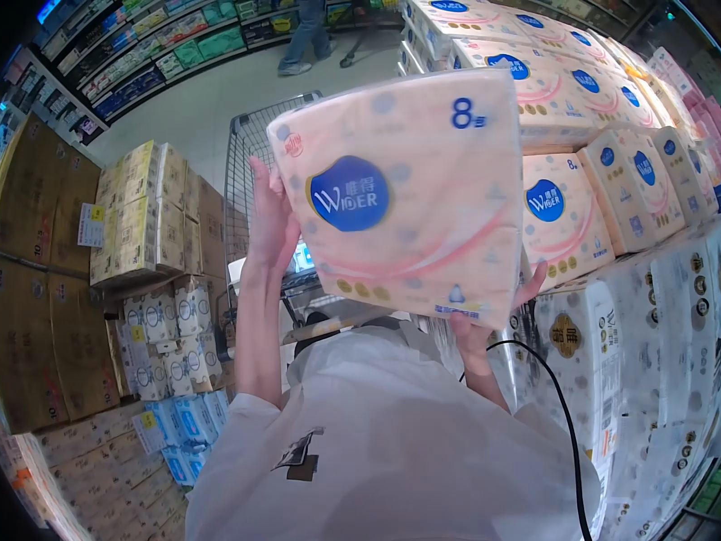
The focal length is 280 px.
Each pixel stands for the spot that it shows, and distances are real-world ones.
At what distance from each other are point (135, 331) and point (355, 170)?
932 mm

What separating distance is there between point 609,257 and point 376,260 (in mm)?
494

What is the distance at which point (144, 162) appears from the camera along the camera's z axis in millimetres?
608

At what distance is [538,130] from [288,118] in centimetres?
42.5

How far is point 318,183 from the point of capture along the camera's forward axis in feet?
0.923

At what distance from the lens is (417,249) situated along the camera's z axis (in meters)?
0.263

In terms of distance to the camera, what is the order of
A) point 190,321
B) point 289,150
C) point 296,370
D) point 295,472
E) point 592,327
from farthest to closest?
1. point 190,321
2. point 296,370
3. point 592,327
4. point 289,150
5. point 295,472

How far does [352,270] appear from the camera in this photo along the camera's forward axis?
33.2 cm

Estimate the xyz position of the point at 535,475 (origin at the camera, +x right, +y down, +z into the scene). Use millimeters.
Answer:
(160, 193, 165)

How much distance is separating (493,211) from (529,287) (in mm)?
138

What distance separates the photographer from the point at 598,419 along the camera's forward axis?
0.896ft

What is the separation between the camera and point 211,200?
1.089 m

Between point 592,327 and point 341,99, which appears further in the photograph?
point 592,327

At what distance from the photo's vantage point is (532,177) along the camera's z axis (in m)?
0.416

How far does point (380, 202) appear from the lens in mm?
254

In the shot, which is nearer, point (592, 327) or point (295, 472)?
point (295, 472)

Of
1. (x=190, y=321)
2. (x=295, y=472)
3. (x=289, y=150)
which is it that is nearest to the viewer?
(x=295, y=472)

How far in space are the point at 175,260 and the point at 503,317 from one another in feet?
2.865

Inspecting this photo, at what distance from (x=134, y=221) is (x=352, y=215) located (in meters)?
0.720

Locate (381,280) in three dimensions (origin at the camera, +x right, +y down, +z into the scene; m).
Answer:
(0.024, 0.012, 0.317)

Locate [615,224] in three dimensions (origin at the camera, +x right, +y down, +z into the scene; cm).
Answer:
(52.1, -9.7, 38.2)

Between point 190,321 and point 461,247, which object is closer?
point 461,247

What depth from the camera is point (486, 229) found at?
211 mm
